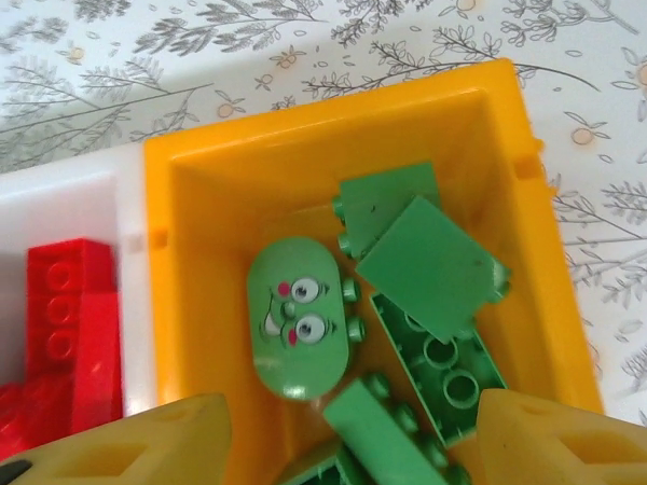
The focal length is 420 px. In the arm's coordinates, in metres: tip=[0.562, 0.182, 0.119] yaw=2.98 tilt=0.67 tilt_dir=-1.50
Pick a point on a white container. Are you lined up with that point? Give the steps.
White container: pixel (65, 181)
Spot straight below the gripper: (384, 381)
Gap right in the image ~ -0.102 m
Gap up in the image ~ 0.070 m
Image right, in the arm's axes = (cos(yaw), sin(yaw)) = (cos(2.98), sin(2.98)) = (-0.987, 0.161)
Image up, in the arm's axes = (-sin(yaw), cos(yaw)) = (-0.161, -0.987)
Move = gap right * image right + gap up * image up = -0.102 * (-0.987, 0.161) + 0.070 * (-0.161, -0.987) = (0.089, -0.086) m
Goal = tip + move = (0.562, 0.182) + (0.089, -0.086) = (0.651, 0.096) m
Distance to move = sqrt(0.089**2 + (-0.086)**2) = 0.124 m
Lined up (within 0.02 m)? 0.124 >= 0.02, so no
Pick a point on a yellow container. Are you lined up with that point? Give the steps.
Yellow container: pixel (324, 111)
Spot straight below the gripper: (384, 381)
Gap right in the image ~ -0.011 m
Gap up in the image ~ 0.084 m
Image right, in the arm's axes = (cos(yaw), sin(yaw)) = (cos(2.98), sin(2.98)) = (-0.987, 0.161)
Image up, in the arm's axes = (-sin(yaw), cos(yaw)) = (-0.161, -0.987)
Move = gap right * image right + gap up * image up = -0.011 * (-0.987, 0.161) + 0.084 * (-0.161, -0.987) = (-0.003, -0.085) m
Goal = tip + move = (0.562, 0.182) + (-0.003, -0.085) = (0.559, 0.097) m
Distance to move = sqrt((-0.003)**2 + (-0.085)**2) = 0.085 m
Lined up (within 0.02 m)? 0.085 >= 0.02, so no
